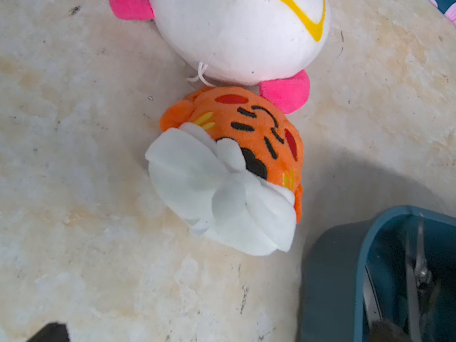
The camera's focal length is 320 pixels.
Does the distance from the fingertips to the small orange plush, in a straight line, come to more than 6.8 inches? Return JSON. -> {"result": false}
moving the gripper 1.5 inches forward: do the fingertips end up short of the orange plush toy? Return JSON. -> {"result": true}
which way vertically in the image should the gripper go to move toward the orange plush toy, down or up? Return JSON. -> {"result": "up"}
